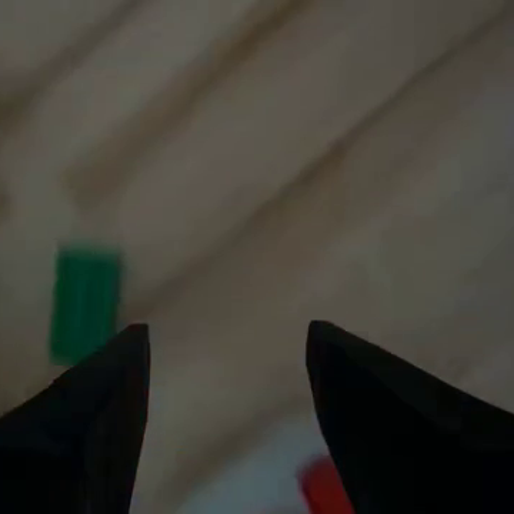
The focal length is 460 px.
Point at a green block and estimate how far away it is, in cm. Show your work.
Location: (89, 266)
Edges: (53, 304), (116, 308)
Size in the image = sqrt((116 - 53)^2 + (308 - 304)^2) = 63 px
True size: about 3.4 cm
Distance = focal length * true size / size in the image = 460 * 3.4 / 63 = 24.8 cm
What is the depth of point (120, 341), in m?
0.09
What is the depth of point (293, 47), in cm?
26.4
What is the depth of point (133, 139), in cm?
27.3
